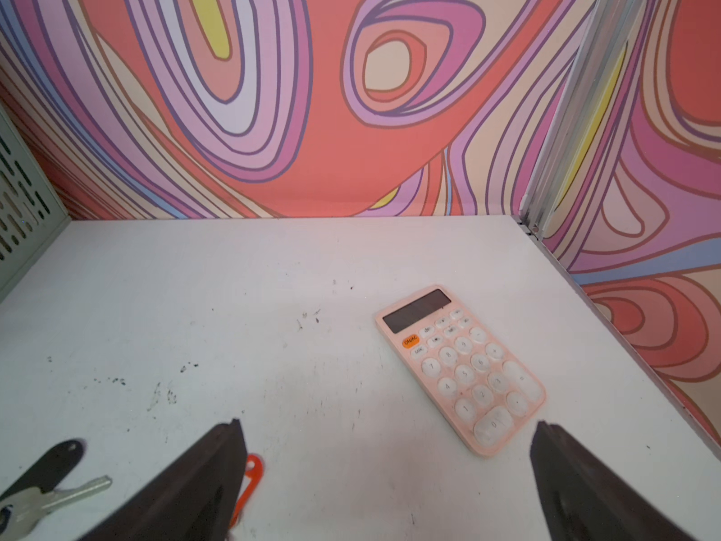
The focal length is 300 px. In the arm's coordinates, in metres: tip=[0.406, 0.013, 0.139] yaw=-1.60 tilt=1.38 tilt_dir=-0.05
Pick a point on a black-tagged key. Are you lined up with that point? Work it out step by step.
Black-tagged key: at (44, 472)
Going straight down, the gripper lands: below the image
Error right in the image ≈ -0.209 m
Error up in the image ≈ 0.033 m
Image right, in the arm's axes = (cos(yaw), sin(yaw)) = (cos(-1.60), sin(-1.60)) = (-0.029, -1.000)
Image up, in the arm's axes = (-sin(yaw), cos(yaw)) = (1.000, -0.029)
Move = error right × image right + error up × image up = -0.209 × (-0.029, -1.000) + 0.033 × (1.000, -0.029) = (0.039, 0.208) m
Goal = tip + move = (0.406, 0.013) + (0.039, 0.208) = (0.445, 0.221) m
Distance to move = √(0.039² + 0.208²) = 0.212 m
Lined up (within 0.02 m)? 0.212 ≥ 0.02, so no
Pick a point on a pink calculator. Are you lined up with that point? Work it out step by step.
Pink calculator: at (462, 369)
Going straight down, the gripper lands: below the image
Error right in the image ≈ 0.069 m
Error up in the image ≈ 0.113 m
Image right, in the arm's axes = (cos(yaw), sin(yaw)) = (cos(-1.60), sin(-1.60)) = (-0.029, -1.000)
Image up, in the arm's axes = (-sin(yaw), cos(yaw)) = (1.000, -0.029)
Move = error right × image right + error up × image up = 0.069 × (-0.029, -1.000) + 0.113 × (1.000, -0.029) = (0.111, -0.072) m
Goal = tip + move = (0.406, 0.013) + (0.111, -0.072) = (0.517, -0.059) m
Distance to move = √(0.111² + (-0.072)²) = 0.132 m
Lined up (within 0.02 m)? 0.132 ≥ 0.02, so no
